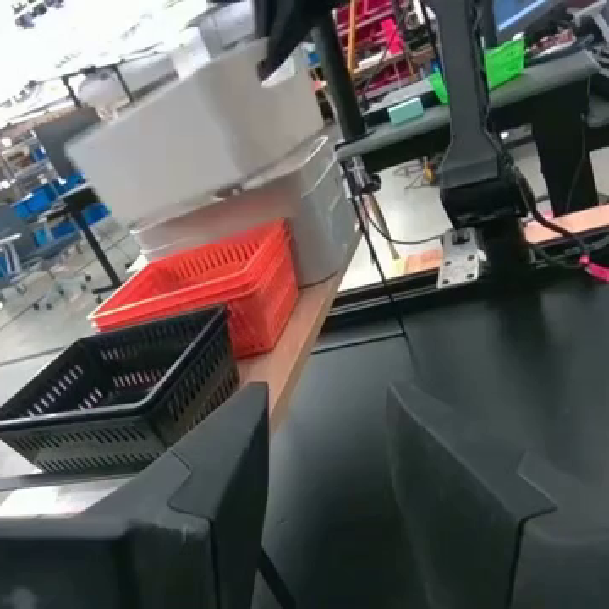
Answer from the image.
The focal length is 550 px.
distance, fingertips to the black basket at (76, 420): 25.8 cm
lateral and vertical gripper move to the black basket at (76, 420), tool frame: Left by 13.2 cm and down by 11.9 cm
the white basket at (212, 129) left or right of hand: Left
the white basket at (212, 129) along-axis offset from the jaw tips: 33.5 cm
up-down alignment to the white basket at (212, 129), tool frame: Up by 4.2 cm
